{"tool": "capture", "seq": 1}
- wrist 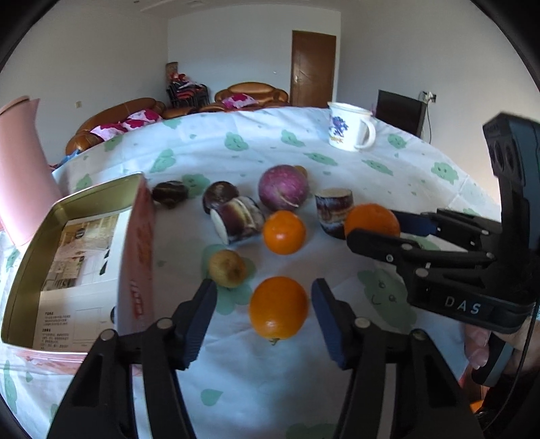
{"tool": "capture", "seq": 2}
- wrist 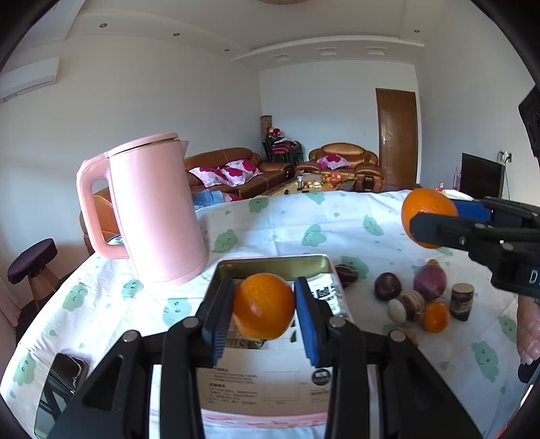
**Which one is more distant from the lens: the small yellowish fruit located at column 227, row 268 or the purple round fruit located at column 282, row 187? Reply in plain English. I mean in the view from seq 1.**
Seen from the camera, of the small yellowish fruit located at column 227, row 268 and the purple round fruit located at column 282, row 187 the further one is the purple round fruit.

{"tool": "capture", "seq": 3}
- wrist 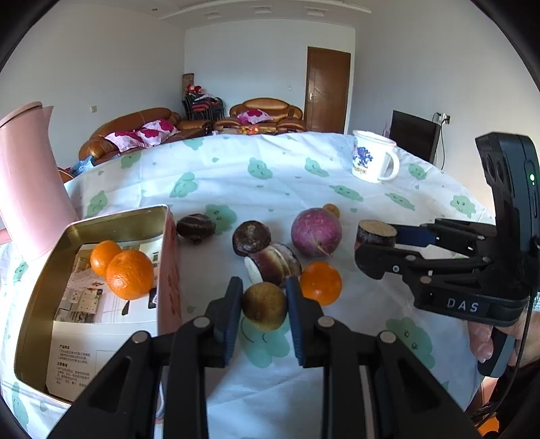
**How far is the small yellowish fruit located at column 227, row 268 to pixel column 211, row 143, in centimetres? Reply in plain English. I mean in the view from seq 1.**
Between the small yellowish fruit located at column 227, row 268 and pixel column 211, row 143, the distance is 31.5 cm.

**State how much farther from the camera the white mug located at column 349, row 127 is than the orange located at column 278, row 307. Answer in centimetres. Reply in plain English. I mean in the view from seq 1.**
The white mug located at column 349, row 127 sits deeper in the scene than the orange located at column 278, row 307, by 25.5 cm.

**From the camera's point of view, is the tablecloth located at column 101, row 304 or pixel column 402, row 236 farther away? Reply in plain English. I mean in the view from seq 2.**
Between the tablecloth located at column 101, row 304 and pixel column 402, row 236, the one that lies farther from the camera is pixel column 402, row 236.

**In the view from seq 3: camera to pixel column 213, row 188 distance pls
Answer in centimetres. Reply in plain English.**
As far as I can tell, pixel column 213, row 188 is 32.8 cm from the camera.

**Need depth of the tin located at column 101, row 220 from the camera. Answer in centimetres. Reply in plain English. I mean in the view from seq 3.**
The distance between the lens and the tin located at column 101, row 220 is 18.3 cm.

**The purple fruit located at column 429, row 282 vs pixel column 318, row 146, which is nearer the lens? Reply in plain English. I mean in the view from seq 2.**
Of pixel column 318, row 146 and the purple fruit located at column 429, row 282, the one nearer the lens is the purple fruit located at column 429, row 282.

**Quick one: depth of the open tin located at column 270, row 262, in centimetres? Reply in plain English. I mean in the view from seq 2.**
Measured from the camera, the open tin located at column 270, row 262 is 27.2 cm away.

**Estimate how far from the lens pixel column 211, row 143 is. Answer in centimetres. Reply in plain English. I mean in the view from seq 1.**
The scene depth at pixel column 211, row 143 is 37.0 cm.

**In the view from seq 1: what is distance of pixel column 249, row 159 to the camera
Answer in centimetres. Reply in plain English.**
As far as I can tell, pixel column 249, row 159 is 32.5 cm from the camera.

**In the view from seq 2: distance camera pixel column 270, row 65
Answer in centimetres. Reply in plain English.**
The range from the camera to pixel column 270, row 65 is 354.5 cm.

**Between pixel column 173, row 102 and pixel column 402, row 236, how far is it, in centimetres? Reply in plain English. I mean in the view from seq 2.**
Pixel column 173, row 102 lies at a distance from pixel column 402, row 236 of about 313.4 cm.

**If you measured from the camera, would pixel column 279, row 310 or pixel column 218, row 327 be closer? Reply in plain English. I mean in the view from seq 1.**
From the camera's viewpoint, the closer of pixel column 279, row 310 and pixel column 218, row 327 is pixel column 279, row 310.

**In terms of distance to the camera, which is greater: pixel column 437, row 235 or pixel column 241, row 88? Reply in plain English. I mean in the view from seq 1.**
For pixel column 437, row 235 versus pixel column 241, row 88, the deeper object is pixel column 241, row 88.

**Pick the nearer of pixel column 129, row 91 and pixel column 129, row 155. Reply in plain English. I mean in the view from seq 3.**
Pixel column 129, row 91 and pixel column 129, row 155 differ in depth, and the closer of them is pixel column 129, row 155.

